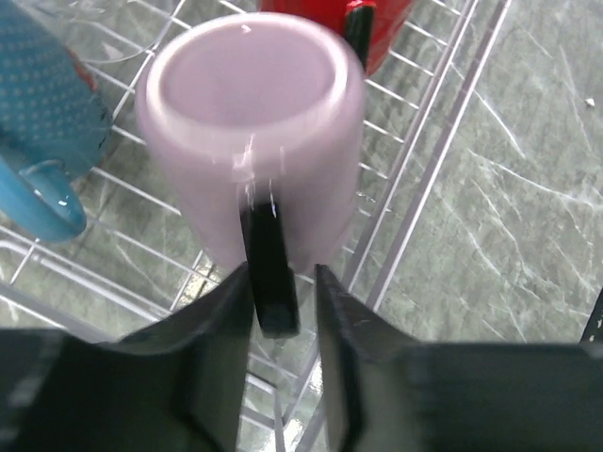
<question>Which side would I find the blue mug on relative to my fingers, left or right?
A) left B) right</question>
<answer>A) left</answer>
<question>Teleop check — nudging the hand 0.2 metres forward, would it still be short of the blue mug?
A) Yes B) No</question>
<answer>B) No</answer>
